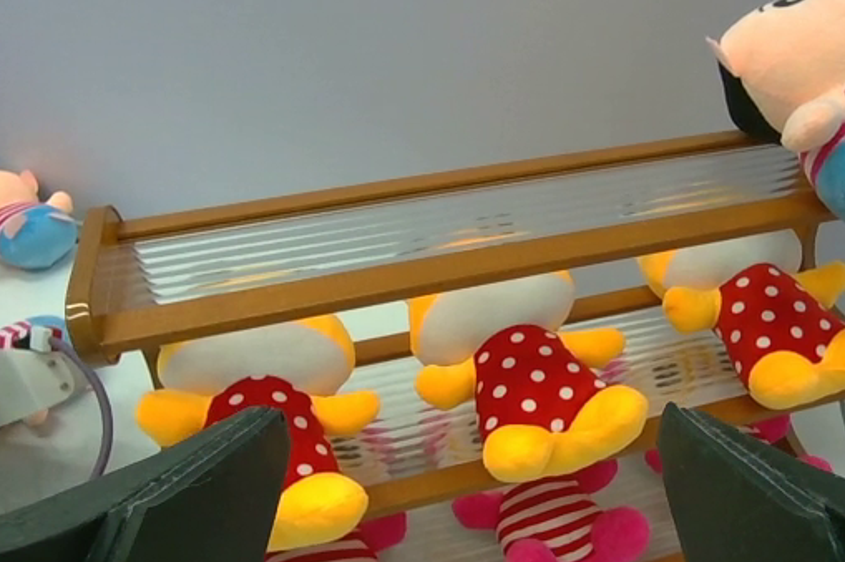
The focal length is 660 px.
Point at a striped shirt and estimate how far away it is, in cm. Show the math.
Pixel: (548, 509)
Edge pixels: (500, 507), (592, 527)
Size in the image = sqrt((592 - 500)^2 + (527 - 507)^2) = 94 px
Physical size: about 6.7 cm
Depth = focal length * physical size / size in the image = 660 * 6.7 / 94 = 47.0 cm
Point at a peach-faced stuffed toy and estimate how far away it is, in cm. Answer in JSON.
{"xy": [825, 67], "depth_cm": 35.1}
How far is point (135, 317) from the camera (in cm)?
31.1
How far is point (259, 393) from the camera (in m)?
0.367
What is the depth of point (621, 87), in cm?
58.4
